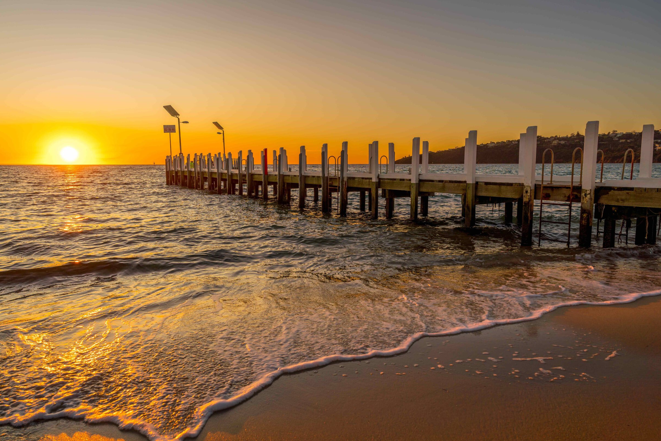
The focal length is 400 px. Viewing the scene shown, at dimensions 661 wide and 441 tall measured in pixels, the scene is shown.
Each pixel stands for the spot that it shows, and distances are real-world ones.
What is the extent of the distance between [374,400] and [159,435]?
5.44ft

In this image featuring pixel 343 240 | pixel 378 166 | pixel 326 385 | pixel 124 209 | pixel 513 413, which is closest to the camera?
pixel 513 413

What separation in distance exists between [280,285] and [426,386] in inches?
160

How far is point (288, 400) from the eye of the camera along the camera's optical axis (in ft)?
11.0

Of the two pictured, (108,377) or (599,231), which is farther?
(599,231)

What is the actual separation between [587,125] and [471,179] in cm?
350

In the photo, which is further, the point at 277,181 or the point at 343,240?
the point at 277,181

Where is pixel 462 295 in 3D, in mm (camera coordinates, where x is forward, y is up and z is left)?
(6197, -1157, -2035)

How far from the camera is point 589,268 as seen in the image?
7773 millimetres

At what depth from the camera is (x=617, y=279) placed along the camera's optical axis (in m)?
6.92

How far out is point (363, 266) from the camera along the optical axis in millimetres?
8800

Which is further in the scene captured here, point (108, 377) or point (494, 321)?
point (494, 321)

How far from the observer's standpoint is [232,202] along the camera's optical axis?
25.8 m

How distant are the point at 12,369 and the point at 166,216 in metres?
16.5

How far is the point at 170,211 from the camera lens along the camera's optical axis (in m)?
21.8

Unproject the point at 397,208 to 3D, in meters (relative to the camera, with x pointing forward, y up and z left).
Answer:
(23.60, 0.69, -3.93)

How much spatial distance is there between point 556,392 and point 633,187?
739cm

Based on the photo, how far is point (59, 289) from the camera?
7.42m

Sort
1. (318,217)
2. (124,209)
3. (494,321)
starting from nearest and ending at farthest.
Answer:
1. (494,321)
2. (318,217)
3. (124,209)

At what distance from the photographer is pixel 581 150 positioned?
9344mm

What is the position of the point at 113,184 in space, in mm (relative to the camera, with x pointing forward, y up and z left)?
(57402, 5167, 31058)

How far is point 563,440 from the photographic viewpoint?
2.72 meters

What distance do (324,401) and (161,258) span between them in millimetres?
7927
